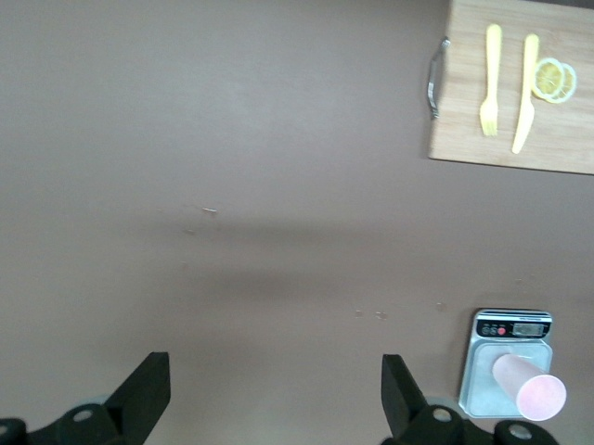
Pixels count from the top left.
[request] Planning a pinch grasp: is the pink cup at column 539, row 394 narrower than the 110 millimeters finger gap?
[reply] yes
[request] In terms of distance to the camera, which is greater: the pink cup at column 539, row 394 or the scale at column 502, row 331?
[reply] the scale
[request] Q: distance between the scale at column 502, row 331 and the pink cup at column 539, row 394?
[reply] 12 centimeters
